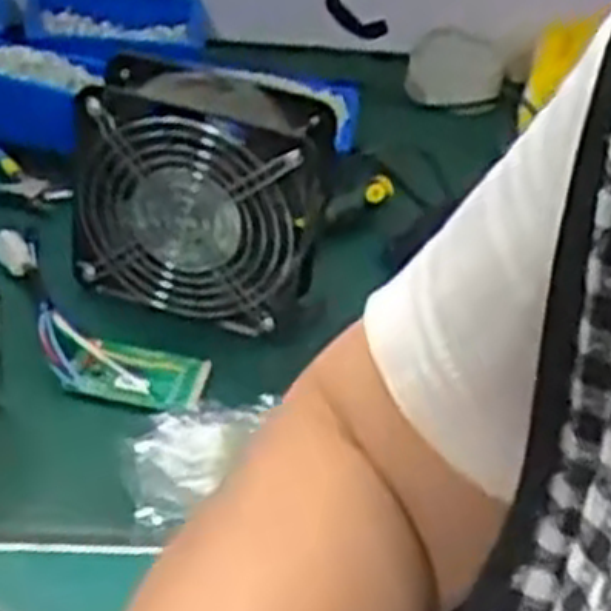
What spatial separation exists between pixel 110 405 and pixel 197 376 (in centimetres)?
5.7

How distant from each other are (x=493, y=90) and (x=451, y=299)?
794 millimetres

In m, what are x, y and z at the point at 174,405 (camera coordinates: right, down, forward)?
(-0.077, 0.059, 0.702)

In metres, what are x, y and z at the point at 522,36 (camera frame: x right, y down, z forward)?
(0.184, -0.229, 1.046)

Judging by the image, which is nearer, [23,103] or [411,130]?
[23,103]

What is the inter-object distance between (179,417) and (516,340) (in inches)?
17.11

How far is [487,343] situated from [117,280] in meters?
0.527

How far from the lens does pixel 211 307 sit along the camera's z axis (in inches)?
30.20

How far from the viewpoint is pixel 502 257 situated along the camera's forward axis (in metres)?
0.285

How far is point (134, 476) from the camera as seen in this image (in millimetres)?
652

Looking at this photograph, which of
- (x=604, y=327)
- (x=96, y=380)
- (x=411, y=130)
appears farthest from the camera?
(x=411, y=130)

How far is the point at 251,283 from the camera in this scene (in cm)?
75.4

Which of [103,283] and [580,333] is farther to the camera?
[103,283]

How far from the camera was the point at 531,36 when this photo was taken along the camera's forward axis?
3.443 ft

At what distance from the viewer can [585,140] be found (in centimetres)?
26.2

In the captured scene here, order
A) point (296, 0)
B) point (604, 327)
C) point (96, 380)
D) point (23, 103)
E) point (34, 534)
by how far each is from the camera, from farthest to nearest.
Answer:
point (296, 0), point (23, 103), point (96, 380), point (34, 534), point (604, 327)

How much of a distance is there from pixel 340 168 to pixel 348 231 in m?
0.048

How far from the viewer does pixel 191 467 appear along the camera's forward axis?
652 millimetres

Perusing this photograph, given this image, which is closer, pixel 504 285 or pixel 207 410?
pixel 504 285

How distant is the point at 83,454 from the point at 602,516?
0.469 m

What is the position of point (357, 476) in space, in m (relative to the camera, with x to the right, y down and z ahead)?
(0.013, 0.043, 0.303)

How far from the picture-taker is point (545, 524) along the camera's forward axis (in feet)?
0.946

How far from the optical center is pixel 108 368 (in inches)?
28.51
